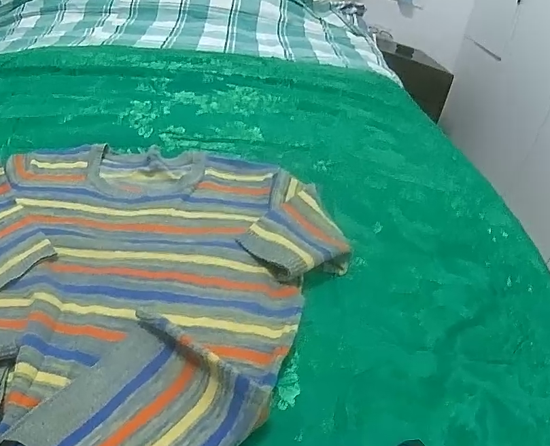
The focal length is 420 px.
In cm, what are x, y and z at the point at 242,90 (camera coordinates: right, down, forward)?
(-5.7, -27.0, 81.8)

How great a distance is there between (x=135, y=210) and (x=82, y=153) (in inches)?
5.99

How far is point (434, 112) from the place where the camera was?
74.22 inches

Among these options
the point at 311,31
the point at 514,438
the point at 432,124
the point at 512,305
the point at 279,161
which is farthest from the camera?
the point at 311,31

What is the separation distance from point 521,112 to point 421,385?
1663 mm

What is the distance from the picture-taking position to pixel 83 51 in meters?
0.98

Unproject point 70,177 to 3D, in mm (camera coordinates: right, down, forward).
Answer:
(-257, -69, 493)

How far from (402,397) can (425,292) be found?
14.8 cm

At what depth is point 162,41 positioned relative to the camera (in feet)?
3.77

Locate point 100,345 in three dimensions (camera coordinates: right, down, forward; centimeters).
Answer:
(-13.9, 9.5, 30.5)

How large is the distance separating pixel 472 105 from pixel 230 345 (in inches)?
79.91

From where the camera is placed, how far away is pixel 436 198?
2.023 feet

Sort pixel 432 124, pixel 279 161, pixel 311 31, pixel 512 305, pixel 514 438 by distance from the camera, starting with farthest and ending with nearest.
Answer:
1. pixel 311 31
2. pixel 432 124
3. pixel 279 161
4. pixel 512 305
5. pixel 514 438

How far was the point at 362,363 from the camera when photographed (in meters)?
0.35

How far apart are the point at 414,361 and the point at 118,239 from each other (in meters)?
0.32

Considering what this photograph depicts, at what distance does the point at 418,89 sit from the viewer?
1812 mm

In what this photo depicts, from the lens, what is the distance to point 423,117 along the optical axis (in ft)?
3.09

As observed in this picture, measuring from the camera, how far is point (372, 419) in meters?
0.31

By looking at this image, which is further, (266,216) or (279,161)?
(279,161)

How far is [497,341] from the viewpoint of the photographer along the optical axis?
16.24 inches

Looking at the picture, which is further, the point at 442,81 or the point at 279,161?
the point at 442,81

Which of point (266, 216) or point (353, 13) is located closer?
point (266, 216)

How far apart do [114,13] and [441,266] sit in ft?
4.51
